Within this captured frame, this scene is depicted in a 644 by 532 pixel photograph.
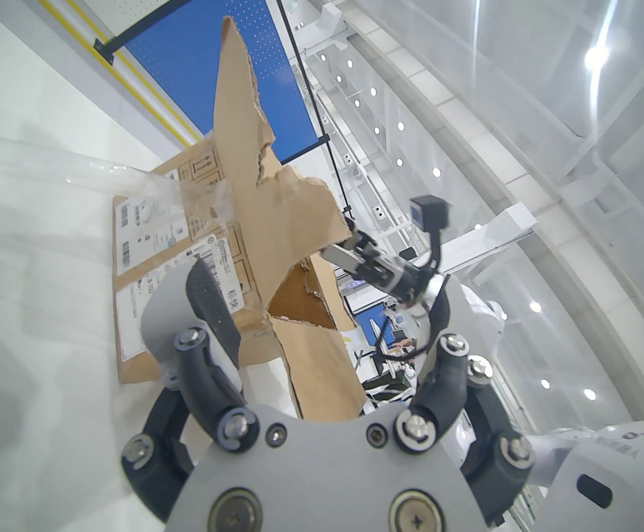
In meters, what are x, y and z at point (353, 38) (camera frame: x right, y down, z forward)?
(0.703, -6.371, 6.367)

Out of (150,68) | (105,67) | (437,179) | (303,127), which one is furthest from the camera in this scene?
(437,179)

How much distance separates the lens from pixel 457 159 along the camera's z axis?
17.497ft

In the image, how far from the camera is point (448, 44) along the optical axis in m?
4.530

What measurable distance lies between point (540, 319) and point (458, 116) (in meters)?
4.643

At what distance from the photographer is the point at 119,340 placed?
224 mm

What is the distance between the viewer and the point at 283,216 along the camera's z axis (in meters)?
0.149

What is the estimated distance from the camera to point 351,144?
721.0 centimetres

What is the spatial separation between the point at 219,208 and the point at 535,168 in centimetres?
600.1

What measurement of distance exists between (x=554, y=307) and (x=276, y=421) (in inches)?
250.64

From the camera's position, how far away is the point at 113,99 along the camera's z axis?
1.284 metres

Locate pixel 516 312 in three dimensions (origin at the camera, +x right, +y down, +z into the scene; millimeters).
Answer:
(4328, 1062, 5353)

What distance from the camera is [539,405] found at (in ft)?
17.126

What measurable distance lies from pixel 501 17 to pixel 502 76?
925 mm

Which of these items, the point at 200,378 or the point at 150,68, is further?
the point at 150,68

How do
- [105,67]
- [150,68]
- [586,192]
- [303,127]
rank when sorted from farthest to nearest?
[586,192] → [303,127] → [150,68] → [105,67]

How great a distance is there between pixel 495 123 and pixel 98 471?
643.0cm

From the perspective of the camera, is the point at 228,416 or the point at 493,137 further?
the point at 493,137

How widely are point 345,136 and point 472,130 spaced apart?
356.5cm

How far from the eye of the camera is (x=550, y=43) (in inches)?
119.03

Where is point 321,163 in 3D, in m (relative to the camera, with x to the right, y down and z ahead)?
(-0.068, -1.216, 2.834)

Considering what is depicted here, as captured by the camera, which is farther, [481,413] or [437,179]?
[437,179]

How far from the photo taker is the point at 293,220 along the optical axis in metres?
0.145
